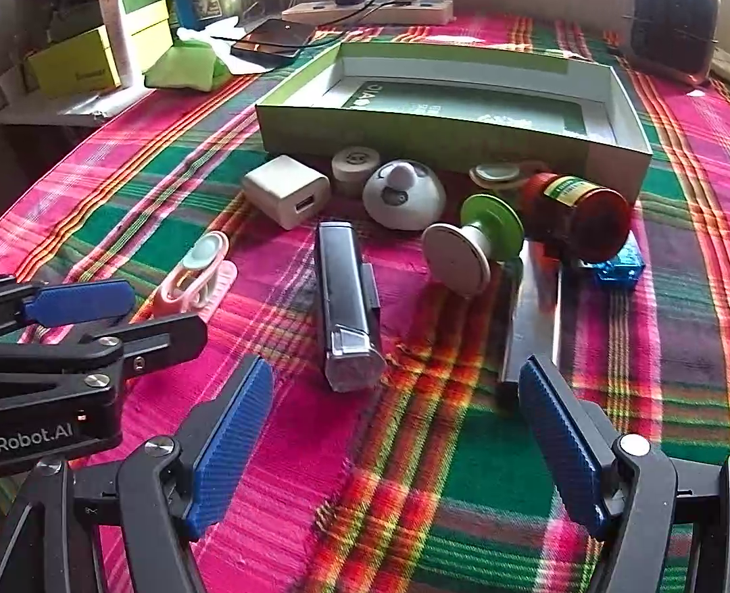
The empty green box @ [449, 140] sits twenty-one centimetres from the camera.
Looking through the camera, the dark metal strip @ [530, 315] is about fifteen centimetres away.
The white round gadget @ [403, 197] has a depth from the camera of nineteen centimetres.
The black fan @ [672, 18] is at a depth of twenty-eight centimetres.
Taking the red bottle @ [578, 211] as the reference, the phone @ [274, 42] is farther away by twenty-seven centimetres.
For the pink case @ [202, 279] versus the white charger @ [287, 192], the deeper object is the white charger.
